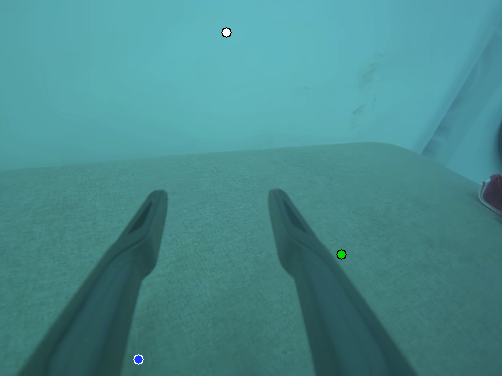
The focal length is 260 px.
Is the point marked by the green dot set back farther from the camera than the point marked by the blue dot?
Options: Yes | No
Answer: Yes
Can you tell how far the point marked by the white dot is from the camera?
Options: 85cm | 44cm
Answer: 44cm
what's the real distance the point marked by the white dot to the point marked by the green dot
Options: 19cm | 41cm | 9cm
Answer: 41cm
